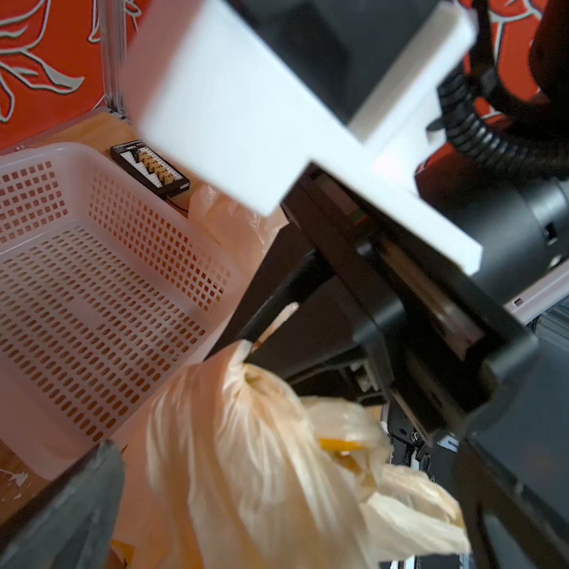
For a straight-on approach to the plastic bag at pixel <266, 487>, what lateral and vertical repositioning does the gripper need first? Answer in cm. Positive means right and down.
(-0.6, 0.8)
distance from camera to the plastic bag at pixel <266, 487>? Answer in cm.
9.6
